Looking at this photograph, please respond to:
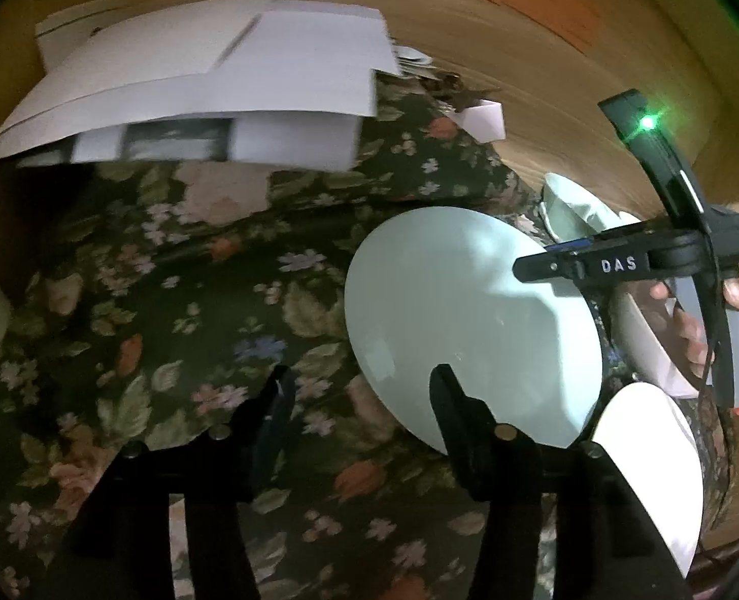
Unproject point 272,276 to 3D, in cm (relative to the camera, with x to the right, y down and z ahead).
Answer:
(-5.6, -1.3, 17.3)

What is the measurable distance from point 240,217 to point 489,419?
15.6 cm

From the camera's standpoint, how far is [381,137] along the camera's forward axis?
5.94 inches

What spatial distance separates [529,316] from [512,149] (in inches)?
8.82

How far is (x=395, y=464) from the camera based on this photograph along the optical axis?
0.129m

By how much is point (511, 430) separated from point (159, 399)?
146mm

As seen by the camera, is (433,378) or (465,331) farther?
(465,331)

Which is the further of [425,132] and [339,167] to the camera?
[425,132]

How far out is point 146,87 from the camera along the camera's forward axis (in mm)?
66

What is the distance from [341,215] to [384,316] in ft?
0.287

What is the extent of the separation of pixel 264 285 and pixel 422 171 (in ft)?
0.384

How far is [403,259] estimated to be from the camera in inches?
6.97

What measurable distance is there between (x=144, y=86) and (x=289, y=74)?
53 mm

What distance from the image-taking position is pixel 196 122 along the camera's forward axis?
7.4cm

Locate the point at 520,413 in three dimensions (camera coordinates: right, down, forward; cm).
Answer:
(7.7, 5.8, 13.9)

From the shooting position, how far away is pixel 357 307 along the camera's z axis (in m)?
0.158

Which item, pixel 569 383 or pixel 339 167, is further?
pixel 569 383

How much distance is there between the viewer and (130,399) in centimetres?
11.3

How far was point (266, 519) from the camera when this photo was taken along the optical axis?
10.1 cm

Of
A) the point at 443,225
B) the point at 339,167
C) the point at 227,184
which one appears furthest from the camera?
the point at 443,225

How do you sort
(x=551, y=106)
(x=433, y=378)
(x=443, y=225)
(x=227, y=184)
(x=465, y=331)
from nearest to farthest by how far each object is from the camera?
(x=433, y=378), (x=227, y=184), (x=465, y=331), (x=443, y=225), (x=551, y=106)

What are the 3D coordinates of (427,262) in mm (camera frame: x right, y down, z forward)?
(34, -22, 181)

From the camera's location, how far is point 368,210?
217 mm
